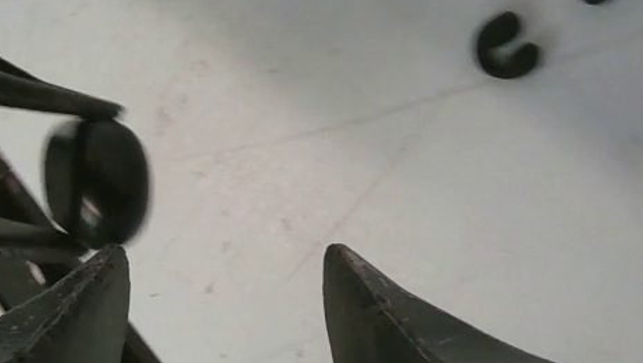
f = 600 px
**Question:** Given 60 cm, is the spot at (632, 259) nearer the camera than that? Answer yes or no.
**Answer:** yes

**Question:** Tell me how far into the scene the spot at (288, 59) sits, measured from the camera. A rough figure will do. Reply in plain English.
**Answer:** It's 29 cm away.

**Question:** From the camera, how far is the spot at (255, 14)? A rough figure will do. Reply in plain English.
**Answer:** I'd estimate 30 cm.

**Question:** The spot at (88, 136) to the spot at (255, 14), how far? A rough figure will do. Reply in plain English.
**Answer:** Looks like 16 cm.

